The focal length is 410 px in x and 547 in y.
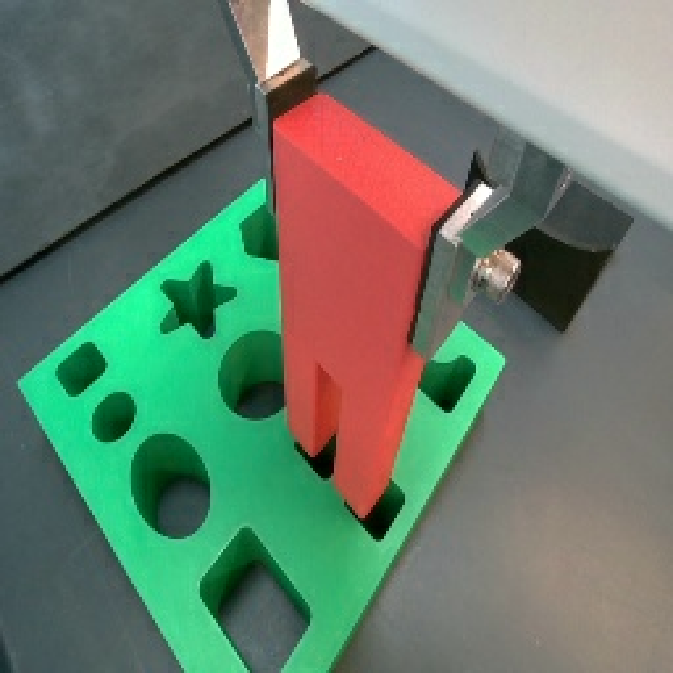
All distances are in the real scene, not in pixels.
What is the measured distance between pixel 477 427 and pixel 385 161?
0.742 ft

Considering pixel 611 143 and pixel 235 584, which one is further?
pixel 235 584

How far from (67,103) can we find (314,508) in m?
0.366

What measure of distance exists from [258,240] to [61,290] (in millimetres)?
178

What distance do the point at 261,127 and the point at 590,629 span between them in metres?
0.282

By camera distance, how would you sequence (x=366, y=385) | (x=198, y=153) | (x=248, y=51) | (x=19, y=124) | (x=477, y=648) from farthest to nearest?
(x=198, y=153) > (x=19, y=124) > (x=477, y=648) > (x=366, y=385) > (x=248, y=51)

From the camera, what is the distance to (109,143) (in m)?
0.400

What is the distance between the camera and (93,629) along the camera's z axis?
24.3 centimetres

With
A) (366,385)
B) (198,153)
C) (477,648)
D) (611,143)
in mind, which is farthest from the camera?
(198,153)

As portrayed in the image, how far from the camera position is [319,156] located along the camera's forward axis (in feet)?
0.414

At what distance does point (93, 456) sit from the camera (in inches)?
9.48

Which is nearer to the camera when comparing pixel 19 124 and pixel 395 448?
pixel 395 448

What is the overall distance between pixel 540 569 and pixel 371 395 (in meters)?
0.185

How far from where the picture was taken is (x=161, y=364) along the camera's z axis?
27.1 cm

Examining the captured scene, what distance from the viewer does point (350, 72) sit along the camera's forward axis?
21.38 inches

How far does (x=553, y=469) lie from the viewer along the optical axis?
0.295 m

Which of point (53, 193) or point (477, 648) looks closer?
point (477, 648)

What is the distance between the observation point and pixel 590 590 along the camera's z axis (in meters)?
0.258

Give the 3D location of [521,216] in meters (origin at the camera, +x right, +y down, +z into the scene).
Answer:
(0.043, -0.020, 0.091)

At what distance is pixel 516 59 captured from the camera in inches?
2.57

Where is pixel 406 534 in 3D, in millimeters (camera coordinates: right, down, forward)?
(42, 80, 224)

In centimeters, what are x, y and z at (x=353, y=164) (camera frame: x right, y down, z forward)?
(0.8, -4.0, 12.5)

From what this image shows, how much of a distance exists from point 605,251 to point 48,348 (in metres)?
0.437
